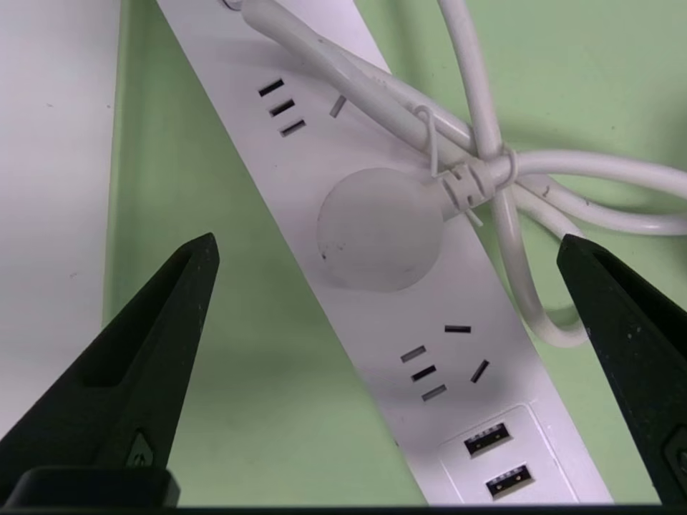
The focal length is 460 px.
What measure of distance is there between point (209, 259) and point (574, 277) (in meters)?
0.09

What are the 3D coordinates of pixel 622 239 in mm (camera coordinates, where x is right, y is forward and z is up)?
(97, 157, 6)

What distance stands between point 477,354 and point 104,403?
0.10 m

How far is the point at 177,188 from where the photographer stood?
0.16 meters

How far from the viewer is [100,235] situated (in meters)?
0.17

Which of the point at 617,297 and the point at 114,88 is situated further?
the point at 114,88

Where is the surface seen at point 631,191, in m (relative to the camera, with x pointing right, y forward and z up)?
(0.099, 0.156, 0.023)

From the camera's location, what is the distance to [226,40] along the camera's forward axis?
0.430ft

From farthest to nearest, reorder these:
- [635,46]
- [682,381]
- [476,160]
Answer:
[635,46] → [476,160] → [682,381]

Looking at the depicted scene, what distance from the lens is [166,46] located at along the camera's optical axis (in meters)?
0.16

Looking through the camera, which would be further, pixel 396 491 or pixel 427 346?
pixel 396 491

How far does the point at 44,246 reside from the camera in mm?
169

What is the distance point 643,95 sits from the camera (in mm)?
154

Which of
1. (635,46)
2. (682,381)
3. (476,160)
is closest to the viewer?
(682,381)

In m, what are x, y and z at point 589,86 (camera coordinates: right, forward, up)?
(0.084, 0.155, 0.058)

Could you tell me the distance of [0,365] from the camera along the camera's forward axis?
172mm

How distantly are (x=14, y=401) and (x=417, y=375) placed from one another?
0.15 metres

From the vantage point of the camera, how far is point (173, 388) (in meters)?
0.09

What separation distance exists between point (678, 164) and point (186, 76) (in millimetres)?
172

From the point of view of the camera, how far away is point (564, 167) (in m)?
0.13

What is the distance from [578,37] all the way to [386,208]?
0.10 metres

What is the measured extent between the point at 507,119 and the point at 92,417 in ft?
0.48

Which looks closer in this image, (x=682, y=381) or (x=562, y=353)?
(x=682, y=381)
